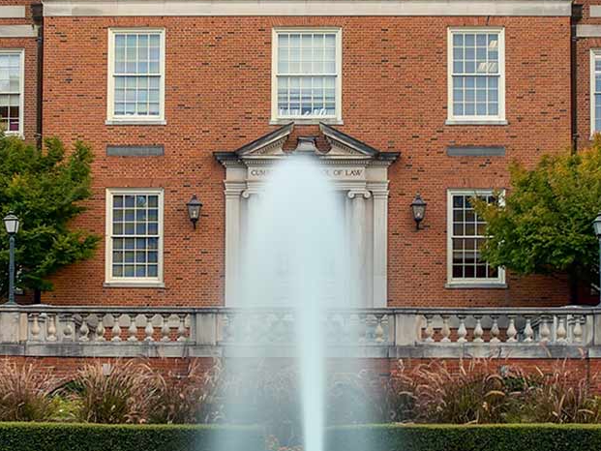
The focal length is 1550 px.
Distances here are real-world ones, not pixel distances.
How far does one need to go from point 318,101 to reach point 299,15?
1986 millimetres

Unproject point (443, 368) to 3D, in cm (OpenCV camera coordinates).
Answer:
(237, 235, 2573)

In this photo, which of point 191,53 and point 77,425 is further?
point 191,53

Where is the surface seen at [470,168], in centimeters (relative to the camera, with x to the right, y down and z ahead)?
(381, -127, 3453)

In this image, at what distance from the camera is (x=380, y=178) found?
34235 millimetres

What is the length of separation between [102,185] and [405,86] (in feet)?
23.4

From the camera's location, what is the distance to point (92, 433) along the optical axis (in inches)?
759

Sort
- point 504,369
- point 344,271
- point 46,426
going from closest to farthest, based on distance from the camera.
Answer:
point 46,426 < point 504,369 < point 344,271

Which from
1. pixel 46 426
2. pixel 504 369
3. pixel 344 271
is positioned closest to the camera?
pixel 46 426

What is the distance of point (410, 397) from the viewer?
2166 cm

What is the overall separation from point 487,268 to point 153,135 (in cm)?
800

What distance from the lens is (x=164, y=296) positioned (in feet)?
113

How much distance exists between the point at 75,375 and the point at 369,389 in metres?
6.46

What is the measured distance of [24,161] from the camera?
32.5m

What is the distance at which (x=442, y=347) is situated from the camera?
26684mm

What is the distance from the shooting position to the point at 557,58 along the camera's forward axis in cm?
3457

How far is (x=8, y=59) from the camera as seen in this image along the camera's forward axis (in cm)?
3615

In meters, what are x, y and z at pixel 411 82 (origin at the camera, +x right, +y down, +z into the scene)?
(2.50, -3.21, 34.60)

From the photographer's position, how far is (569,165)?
3118 cm

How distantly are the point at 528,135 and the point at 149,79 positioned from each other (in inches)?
339

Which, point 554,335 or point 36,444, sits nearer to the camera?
point 36,444

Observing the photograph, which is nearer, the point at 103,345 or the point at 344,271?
the point at 103,345

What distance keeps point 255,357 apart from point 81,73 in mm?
12340
